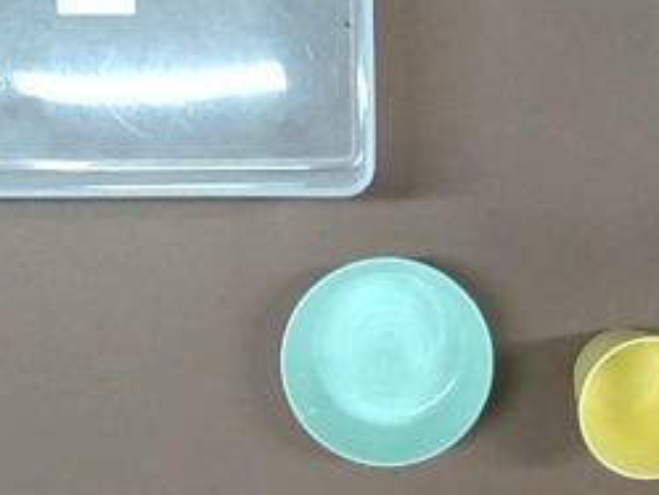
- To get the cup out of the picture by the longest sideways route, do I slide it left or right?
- Left.
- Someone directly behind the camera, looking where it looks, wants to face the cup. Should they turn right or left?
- Right.
